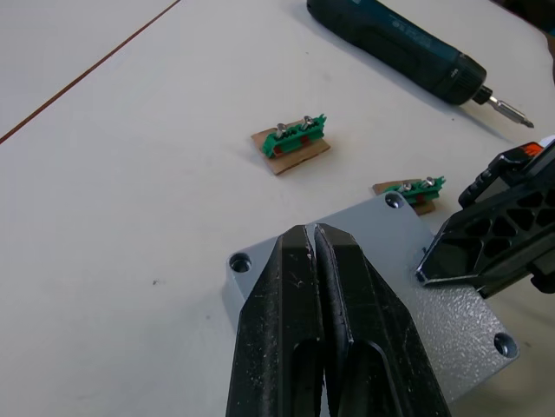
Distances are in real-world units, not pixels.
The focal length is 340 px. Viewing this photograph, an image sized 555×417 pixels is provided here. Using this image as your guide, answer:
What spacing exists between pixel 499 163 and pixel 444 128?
15.5 cm

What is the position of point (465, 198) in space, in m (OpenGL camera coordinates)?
(0.101, 0.005, -0.184)

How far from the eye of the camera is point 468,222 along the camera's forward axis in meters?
0.129

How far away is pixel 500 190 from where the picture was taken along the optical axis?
156 millimetres

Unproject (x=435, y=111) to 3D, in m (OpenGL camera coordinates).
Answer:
(0.142, 0.086, -0.305)

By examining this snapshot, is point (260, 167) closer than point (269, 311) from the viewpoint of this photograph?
No

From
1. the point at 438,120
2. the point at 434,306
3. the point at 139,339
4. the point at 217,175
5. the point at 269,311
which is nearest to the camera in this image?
the point at 269,311

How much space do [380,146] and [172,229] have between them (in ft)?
0.541

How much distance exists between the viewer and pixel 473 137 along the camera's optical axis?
30.4 cm

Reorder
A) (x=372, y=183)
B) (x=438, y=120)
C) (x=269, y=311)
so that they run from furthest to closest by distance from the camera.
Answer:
(x=438, y=120) > (x=372, y=183) > (x=269, y=311)

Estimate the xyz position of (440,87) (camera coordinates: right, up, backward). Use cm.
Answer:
(14.3, 10.6, -29.9)

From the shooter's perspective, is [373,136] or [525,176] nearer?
[525,176]

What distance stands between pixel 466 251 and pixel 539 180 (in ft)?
0.138

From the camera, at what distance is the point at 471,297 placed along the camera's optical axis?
0.391 ft

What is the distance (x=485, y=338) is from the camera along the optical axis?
0.114 metres

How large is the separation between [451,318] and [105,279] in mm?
140

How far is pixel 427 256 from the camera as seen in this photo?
4.82 inches

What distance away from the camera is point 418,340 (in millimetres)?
60

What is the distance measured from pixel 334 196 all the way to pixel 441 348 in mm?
122

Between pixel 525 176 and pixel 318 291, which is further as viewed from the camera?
pixel 525 176

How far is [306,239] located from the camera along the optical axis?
0.085m

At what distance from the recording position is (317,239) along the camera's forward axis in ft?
0.294

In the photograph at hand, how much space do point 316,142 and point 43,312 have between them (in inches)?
6.97
